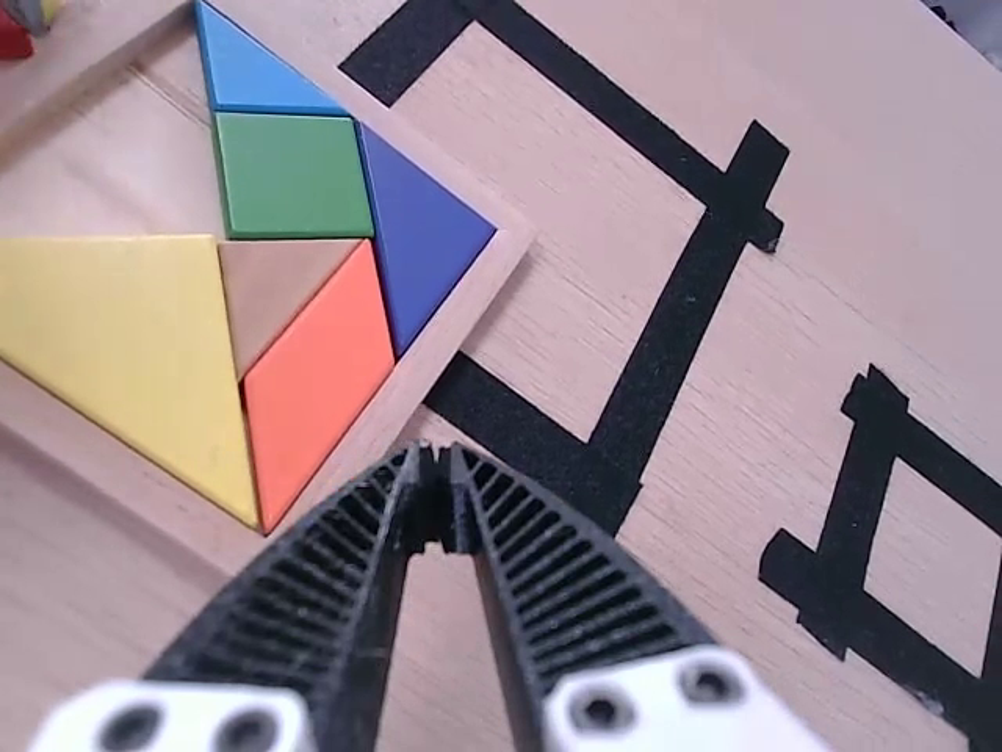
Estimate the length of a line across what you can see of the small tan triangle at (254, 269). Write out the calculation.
Actual size: about 2.4 cm
Edge pixels: (223, 243), (300, 309)
Apparent size = sqrt((300 - 223)^2 + (309 - 243)^2) = 101 px
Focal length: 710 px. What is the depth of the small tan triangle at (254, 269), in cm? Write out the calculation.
Depth = focal length * actual size / apparent size = 710 * 2.4 / 101 = 16.9 cm
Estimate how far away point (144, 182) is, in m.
0.173
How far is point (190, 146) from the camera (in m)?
0.181
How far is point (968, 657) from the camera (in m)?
0.221
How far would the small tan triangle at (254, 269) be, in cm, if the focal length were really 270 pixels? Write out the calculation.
Depth = focal length * actual size / apparent size = 270 * 2.4 / 101 = 6.4 cm
